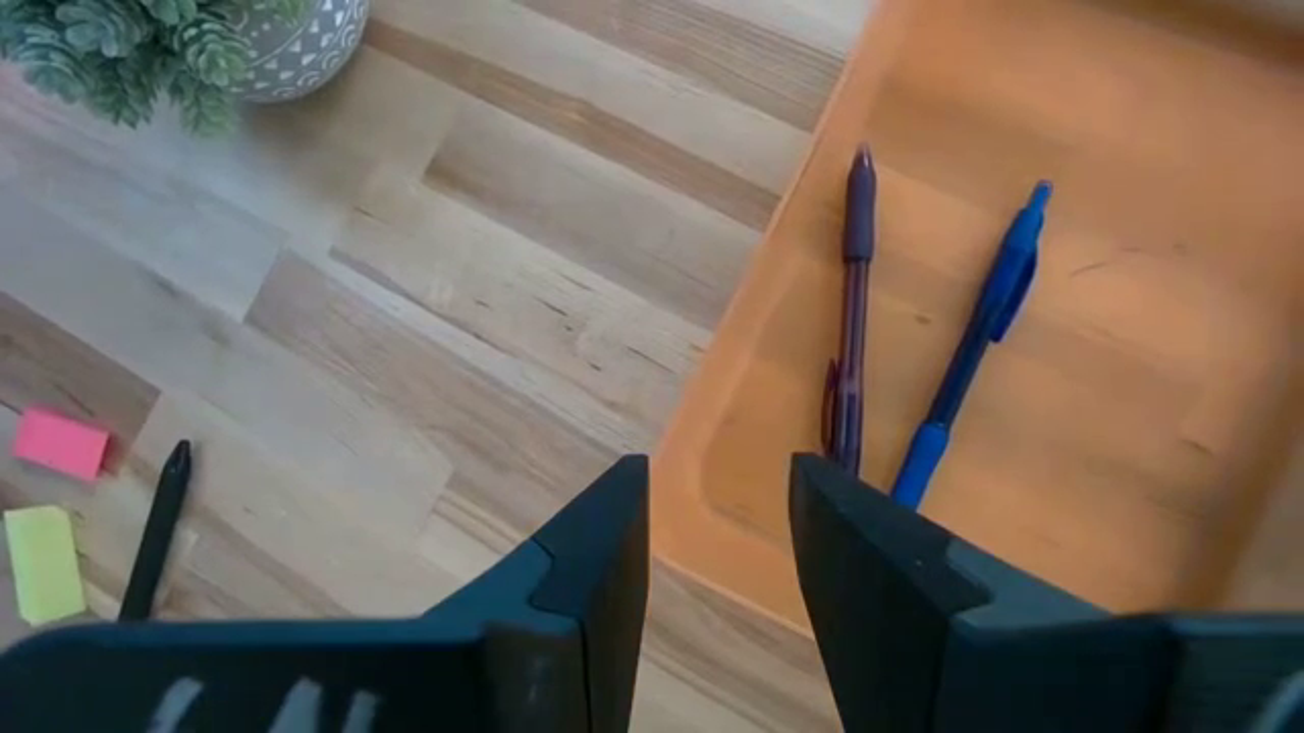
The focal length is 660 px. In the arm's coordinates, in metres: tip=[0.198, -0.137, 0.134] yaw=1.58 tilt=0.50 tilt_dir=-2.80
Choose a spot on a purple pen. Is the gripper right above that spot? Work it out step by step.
Purple pen: pixel (852, 306)
Going straight down, the gripper lands at: (761, 460)
Gap right in the picture: about 0.035 m
Gap up in the picture: about 0.058 m
Picture right, in the arm's axes = (cos(yaw), sin(yaw)) = (cos(1.58), sin(1.58)) = (-0.009, 1.000)
Picture up, in the arm's axes = (-sin(yaw), cos(yaw)) = (-1.000, -0.009)
Move = gap right * picture right + gap up * picture up = 0.035 * (-0.009, 1.000) + 0.058 * (-1.000, -0.009) = (-0.058, 0.034) m
New position = tip + move = (0.198, -0.137) + (-0.058, 0.034) = (0.140, -0.103) m
Length of the move = sqrt((-0.058)^2 + 0.034^2) = 0.067 m
Lined up (within 0.02 m)? 0.067 >= 0.02, so no
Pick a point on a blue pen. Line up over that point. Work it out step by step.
Blue pen: pixel (979, 334)
Going straight down, the gripper lands at: (761, 460)
Gap right in the picture: about 0.079 m
Gap up in the picture: about 0.046 m
Picture right, in the arm's axes = (cos(yaw), sin(yaw)) = (cos(1.58), sin(1.58)) = (-0.009, 1.000)
Picture up, in the arm's axes = (-sin(yaw), cos(yaw)) = (-1.000, -0.009)
Move = gap right * picture right + gap up * picture up = 0.079 * (-0.009, 1.000) + 0.046 * (-1.000, -0.009) = (-0.047, 0.079) m
New position = tip + move = (0.198, -0.137) + (-0.047, 0.079) = (0.151, -0.058) m
Length of the move = sqrt((-0.047)^2 + 0.079^2) = 0.092 m
Lined up before the move (within 0.02 m)? 0.092 >= 0.02, so no
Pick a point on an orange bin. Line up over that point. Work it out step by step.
Orange bin: pixel (1142, 469)
Going straight down, the gripper lands at: (761, 460)
Gap right in the picture: about 0.135 m
Gap up in the picture: about -0.003 m
Picture right, in the arm's axes = (cos(yaw), sin(yaw)) = (cos(1.58), sin(1.58)) = (-0.009, 1.000)
Picture up, in the arm's axes = (-sin(yaw), cos(yaw)) = (-1.000, -0.009)
Move = gap right * picture right + gap up * picture up = 0.135 * (-0.009, 1.000) + (-0.003) * (-1.000, -0.009) = (0.002, 0.135) m
New position = tip + move = (0.198, -0.137) + (0.002, 0.135) = (0.200, -0.002) m
Length of the move = sqrt(0.002^2 + 0.135^2) = 0.135 m
Lined up before the move (within 0.02 m)? 0.135 >= 0.02, so no
